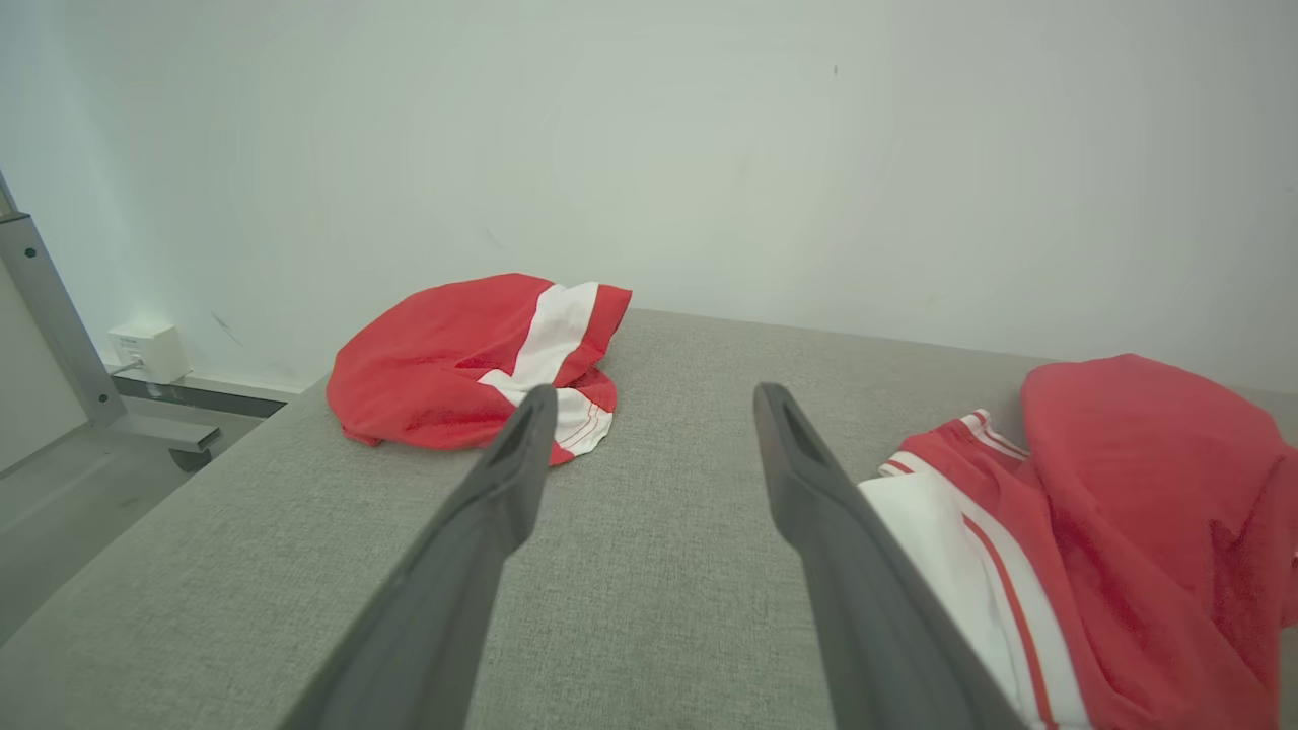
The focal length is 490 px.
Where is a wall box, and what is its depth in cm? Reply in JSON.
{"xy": [147, 351], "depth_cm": 78.0}
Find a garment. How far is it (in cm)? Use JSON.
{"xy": [1135, 488], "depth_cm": 24.7}
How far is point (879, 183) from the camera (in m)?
0.579
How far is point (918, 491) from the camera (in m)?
0.238
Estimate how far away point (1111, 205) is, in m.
0.560
